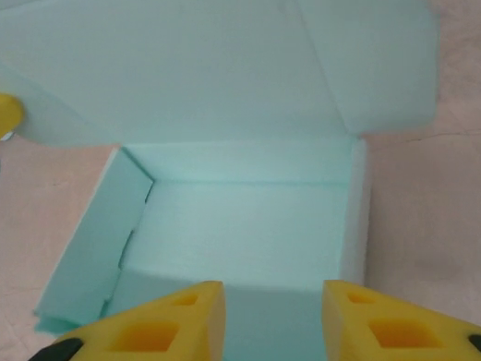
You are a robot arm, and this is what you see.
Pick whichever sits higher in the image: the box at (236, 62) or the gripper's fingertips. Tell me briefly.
In the image, the box at (236, 62) appears higher than the gripper's fingertips.
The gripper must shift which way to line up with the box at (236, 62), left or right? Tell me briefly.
Easy: left.
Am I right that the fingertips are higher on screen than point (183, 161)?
No.
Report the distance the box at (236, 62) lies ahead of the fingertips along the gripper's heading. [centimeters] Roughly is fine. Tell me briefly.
Roughly 6 centimetres ahead of the tips.
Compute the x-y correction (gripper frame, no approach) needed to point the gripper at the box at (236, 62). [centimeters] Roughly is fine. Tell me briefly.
Shift 1 centimetre left and 5 centimetres up.
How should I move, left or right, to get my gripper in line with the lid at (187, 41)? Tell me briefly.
Left, I think.
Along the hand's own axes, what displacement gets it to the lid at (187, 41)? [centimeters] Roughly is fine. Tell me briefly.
Go 3 centimetres left, 6 centimetres up and 6 centimetres forward.
